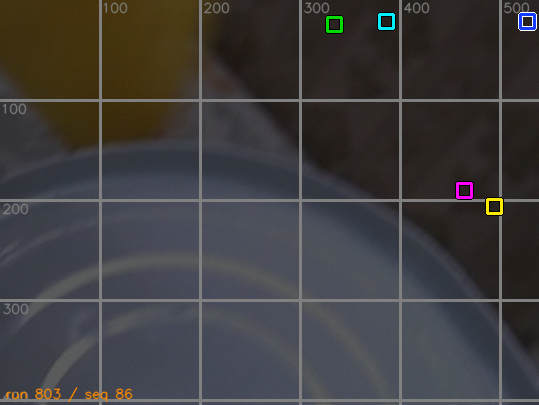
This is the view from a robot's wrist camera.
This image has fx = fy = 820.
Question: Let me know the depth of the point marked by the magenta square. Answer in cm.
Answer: The depth is 74 cm.

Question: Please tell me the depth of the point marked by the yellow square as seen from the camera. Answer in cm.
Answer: I'd say 73 cm.

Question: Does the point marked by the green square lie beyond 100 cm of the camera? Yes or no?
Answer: no

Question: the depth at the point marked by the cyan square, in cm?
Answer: Approximately 74 cm.

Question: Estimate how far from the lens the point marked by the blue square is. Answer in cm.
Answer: Roughly 66 cm.

